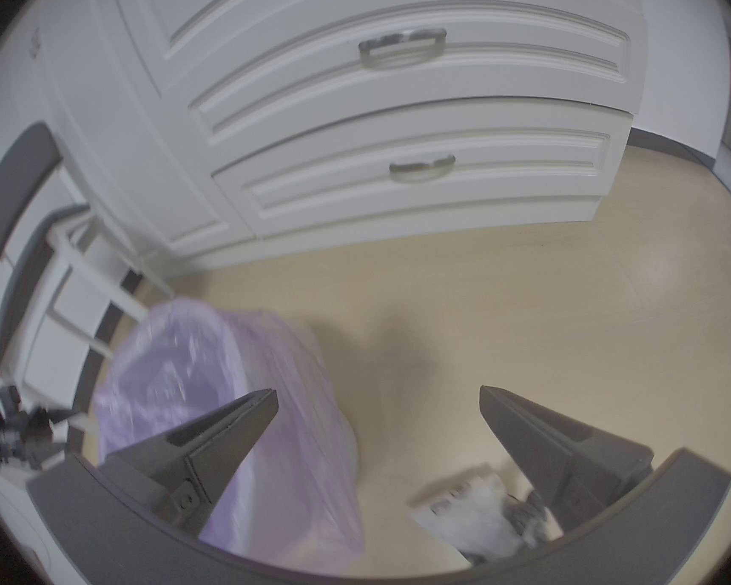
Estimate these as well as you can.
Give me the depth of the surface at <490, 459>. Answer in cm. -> Roughly 21.8 centimeters from the viewpoint.
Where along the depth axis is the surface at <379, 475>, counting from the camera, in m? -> About 0.248 meters.
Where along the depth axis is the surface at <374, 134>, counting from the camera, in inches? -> Around 11.4 inches.
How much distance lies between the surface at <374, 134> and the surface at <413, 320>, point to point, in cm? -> Roughly 30.5 centimeters.
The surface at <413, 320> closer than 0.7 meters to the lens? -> yes
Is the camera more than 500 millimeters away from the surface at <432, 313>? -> no
